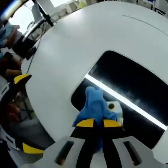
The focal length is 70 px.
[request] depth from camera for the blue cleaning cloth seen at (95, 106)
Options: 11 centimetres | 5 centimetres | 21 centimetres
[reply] 11 centimetres
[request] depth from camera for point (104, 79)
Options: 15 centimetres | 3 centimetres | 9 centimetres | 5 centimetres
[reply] 15 centimetres
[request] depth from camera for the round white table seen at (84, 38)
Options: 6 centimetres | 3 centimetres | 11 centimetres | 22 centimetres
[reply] 22 centimetres
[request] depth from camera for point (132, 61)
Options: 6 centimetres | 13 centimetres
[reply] 13 centimetres
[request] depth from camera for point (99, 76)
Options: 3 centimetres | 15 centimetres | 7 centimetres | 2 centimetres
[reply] 15 centimetres
